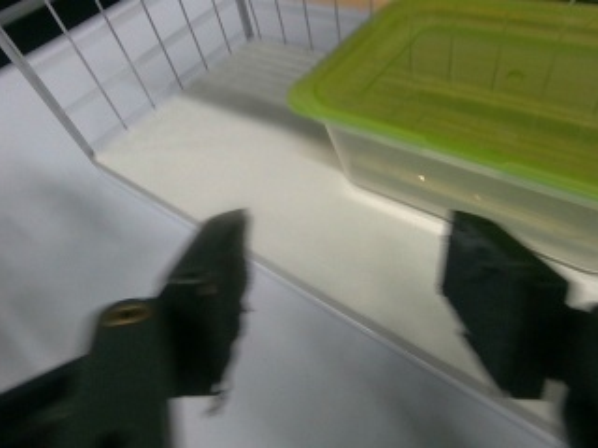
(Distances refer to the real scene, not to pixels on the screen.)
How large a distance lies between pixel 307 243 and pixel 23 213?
0.187 metres

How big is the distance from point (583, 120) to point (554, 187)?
11.4 cm

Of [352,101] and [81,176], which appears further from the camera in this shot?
[81,176]

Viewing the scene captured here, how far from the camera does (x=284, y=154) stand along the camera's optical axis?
22.1 cm

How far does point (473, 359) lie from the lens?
138 millimetres

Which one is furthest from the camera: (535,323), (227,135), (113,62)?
(113,62)

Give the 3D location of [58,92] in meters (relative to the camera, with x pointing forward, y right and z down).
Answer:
(0.342, -0.202, -0.111)

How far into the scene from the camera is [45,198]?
0.842 ft

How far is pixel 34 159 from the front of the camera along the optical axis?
0.940 feet

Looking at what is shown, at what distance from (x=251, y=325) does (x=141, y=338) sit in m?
0.117

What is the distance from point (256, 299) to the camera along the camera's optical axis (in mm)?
184

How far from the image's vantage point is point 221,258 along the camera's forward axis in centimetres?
8.0

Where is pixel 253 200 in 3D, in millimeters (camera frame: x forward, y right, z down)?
(204, -23, -12)

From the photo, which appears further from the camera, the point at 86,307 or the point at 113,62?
the point at 113,62

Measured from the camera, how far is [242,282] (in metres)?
0.095

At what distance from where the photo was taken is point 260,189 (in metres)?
0.207

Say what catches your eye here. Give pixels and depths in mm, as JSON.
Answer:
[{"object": "container", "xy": [546, 120], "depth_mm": 203}]

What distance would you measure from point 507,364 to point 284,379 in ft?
0.332
